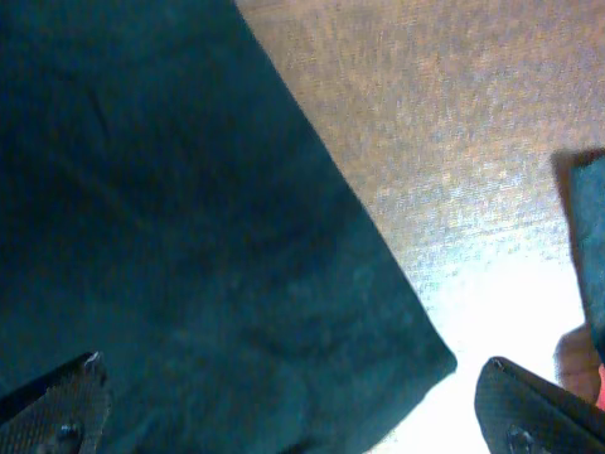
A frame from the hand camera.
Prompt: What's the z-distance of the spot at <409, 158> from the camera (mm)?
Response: 169 millimetres

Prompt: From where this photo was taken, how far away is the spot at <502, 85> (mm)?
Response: 165 millimetres

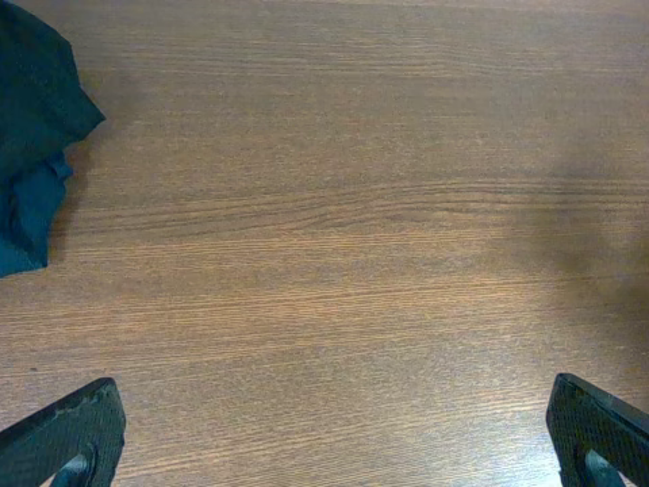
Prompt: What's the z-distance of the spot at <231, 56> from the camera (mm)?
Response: 441 millimetres

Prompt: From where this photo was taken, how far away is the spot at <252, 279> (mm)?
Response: 356 millimetres

